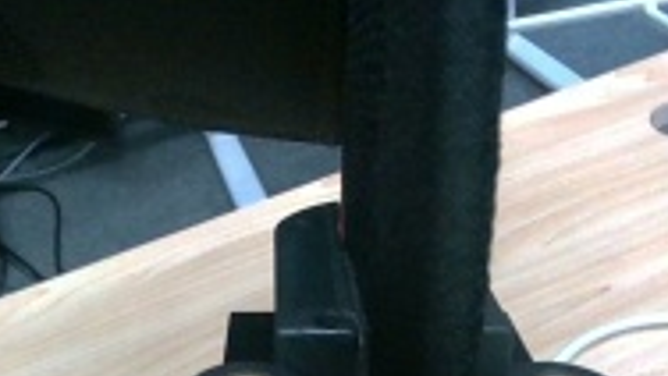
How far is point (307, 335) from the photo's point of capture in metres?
0.077

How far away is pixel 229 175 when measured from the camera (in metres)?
1.560

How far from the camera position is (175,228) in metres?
1.469

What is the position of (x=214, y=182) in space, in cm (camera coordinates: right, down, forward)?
(-24.8, -0.9, 158.4)

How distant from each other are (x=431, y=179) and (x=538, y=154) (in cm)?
46.7

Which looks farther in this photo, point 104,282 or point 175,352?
point 104,282

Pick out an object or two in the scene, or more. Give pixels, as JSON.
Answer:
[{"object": "strap", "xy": [424, 154]}]

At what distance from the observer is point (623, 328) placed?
1.231 ft

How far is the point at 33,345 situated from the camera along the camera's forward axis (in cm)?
43.5

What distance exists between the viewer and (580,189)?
1.552 feet

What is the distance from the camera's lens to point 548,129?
1.759 feet

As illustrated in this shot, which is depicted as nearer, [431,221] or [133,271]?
[431,221]

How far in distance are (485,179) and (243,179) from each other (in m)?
1.491

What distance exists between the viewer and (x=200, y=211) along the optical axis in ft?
4.928

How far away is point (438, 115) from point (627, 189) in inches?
17.28

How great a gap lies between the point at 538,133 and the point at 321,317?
477 mm

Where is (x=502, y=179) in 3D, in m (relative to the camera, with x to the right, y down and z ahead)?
(0.106, -0.005, 0.497)

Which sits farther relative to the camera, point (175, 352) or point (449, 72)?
point (175, 352)
